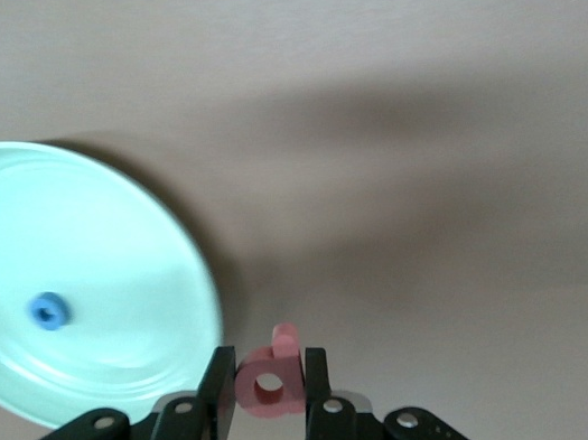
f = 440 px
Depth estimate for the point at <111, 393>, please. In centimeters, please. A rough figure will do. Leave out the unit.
29
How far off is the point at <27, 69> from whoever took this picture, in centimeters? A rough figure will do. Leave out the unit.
23
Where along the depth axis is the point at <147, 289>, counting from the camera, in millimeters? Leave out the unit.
265
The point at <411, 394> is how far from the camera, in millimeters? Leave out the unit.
274
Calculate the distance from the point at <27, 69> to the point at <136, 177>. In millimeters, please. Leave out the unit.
79
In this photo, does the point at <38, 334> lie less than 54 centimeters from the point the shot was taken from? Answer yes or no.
yes
